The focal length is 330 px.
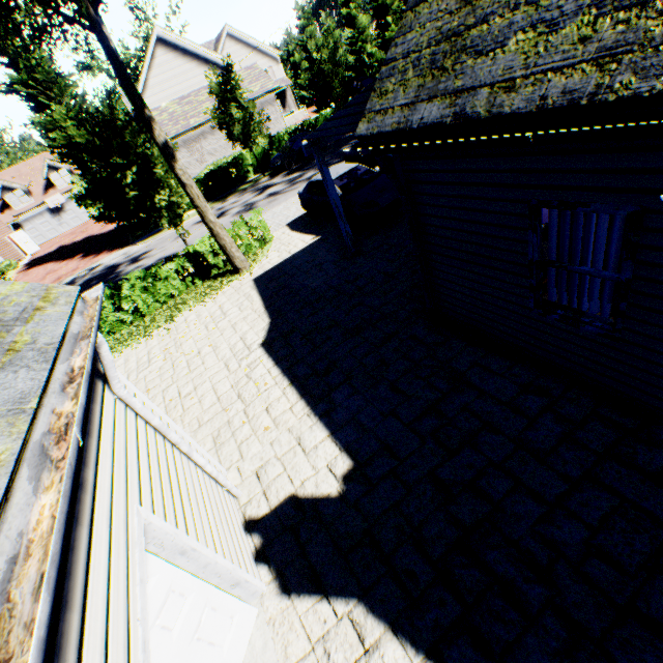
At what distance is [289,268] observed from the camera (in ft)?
36.1

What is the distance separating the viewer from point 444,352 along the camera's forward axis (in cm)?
580

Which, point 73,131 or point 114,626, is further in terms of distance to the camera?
point 73,131

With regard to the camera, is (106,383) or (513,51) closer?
(513,51)

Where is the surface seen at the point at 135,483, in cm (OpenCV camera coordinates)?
(-176, 136, 297)

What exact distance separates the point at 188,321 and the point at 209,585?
8.72 meters

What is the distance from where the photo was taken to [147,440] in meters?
3.72

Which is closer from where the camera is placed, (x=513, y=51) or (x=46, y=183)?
(x=513, y=51)

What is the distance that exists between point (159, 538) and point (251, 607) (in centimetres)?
169

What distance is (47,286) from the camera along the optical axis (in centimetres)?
390

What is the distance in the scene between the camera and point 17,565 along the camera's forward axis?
1379 millimetres

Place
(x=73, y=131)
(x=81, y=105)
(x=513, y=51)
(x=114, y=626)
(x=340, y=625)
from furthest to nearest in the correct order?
(x=81, y=105) > (x=73, y=131) > (x=340, y=625) > (x=513, y=51) > (x=114, y=626)

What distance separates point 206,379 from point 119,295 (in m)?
7.50

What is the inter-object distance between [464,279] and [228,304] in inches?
302

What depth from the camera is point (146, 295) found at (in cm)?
1212

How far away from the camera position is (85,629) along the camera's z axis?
5.63 ft

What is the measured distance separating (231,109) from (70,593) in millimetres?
26446

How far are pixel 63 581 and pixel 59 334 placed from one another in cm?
200

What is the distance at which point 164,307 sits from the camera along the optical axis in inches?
482

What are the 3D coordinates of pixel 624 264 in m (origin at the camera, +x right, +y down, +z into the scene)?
(2.80, -0.64, 3.18)

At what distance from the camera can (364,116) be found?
4926 millimetres

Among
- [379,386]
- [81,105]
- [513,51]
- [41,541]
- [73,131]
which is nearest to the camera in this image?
[41,541]

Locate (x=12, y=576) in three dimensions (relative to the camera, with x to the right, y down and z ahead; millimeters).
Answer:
(-1287, 990, 1339)
